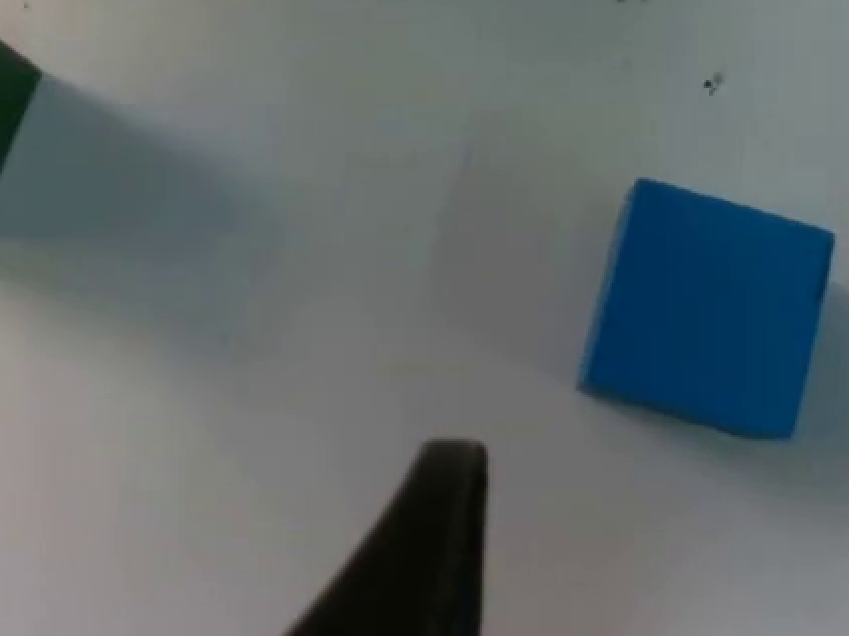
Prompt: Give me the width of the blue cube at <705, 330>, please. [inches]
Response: 1.9 in

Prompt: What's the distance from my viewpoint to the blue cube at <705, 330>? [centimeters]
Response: 28.0 cm

